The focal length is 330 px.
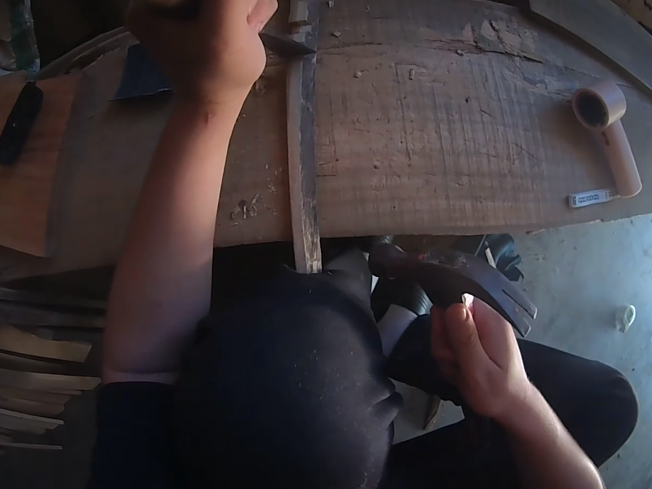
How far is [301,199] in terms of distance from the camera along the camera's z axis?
308 millimetres

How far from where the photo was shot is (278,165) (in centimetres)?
31.9

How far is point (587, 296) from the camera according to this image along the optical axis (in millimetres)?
652

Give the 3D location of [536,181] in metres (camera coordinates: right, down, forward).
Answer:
(0.241, -0.078, 0.324)

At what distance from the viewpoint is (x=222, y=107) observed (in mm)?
177

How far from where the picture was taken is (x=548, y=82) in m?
0.322

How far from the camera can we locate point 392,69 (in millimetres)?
319

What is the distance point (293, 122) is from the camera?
1.000ft

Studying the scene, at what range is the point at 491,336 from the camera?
0.223m

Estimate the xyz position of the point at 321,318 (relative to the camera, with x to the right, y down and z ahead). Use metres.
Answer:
(-0.003, 0.041, 0.181)

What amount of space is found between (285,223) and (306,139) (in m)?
0.083

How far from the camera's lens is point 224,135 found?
19.7 cm

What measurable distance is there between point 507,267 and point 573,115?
391 mm

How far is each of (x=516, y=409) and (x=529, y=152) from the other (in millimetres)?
283

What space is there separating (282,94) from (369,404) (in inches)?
11.63

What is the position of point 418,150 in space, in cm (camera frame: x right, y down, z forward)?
(9.4, -9.8, 32.2)

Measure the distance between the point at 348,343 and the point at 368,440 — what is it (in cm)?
5.5
